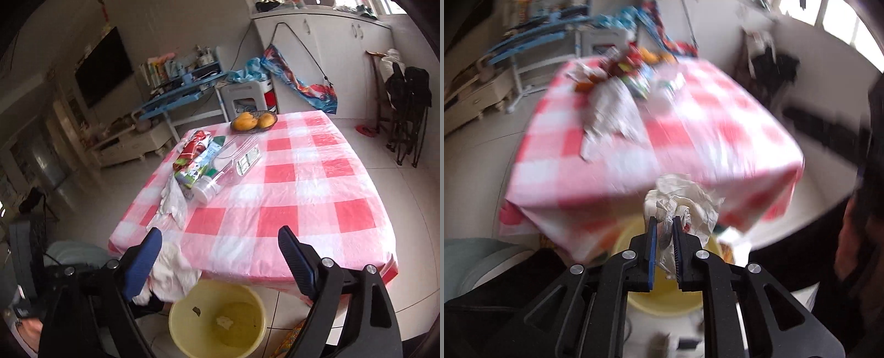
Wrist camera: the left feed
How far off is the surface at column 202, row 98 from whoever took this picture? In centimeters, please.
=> Around 147 cm.
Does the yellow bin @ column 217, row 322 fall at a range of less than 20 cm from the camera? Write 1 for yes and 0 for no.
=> 0
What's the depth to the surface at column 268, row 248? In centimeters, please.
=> 16 cm.
